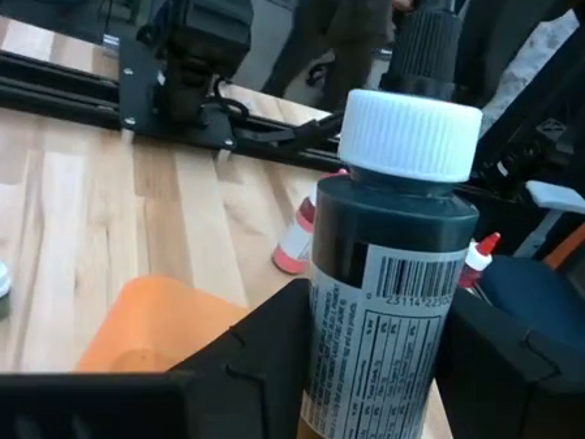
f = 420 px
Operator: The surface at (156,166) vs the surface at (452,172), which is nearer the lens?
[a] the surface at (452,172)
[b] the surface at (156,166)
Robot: a
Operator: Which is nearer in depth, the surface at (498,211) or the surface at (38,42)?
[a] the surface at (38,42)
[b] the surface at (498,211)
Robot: a
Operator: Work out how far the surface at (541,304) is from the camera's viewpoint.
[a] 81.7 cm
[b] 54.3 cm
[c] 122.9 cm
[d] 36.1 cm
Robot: c
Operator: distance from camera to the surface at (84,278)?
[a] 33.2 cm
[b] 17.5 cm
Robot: a
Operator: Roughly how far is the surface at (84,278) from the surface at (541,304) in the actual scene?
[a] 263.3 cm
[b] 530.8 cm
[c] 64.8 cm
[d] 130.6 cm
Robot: d
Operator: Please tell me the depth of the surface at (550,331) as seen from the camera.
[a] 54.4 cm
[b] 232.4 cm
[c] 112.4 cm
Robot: c
